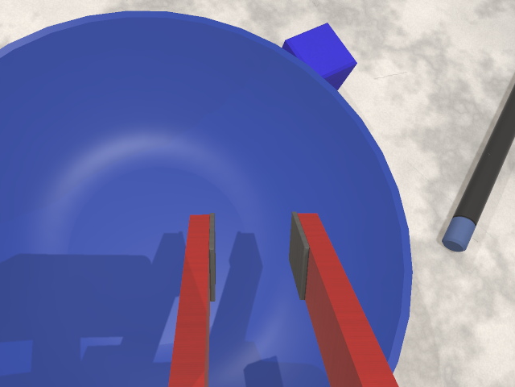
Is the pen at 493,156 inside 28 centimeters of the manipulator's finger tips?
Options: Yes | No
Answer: Yes
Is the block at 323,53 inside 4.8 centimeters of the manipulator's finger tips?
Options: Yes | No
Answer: No
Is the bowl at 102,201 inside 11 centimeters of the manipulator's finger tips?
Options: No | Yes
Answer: Yes
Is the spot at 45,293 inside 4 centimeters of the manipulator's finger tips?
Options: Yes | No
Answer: No
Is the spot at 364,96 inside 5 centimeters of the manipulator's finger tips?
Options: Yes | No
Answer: No
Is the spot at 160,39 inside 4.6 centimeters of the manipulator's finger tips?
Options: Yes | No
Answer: No
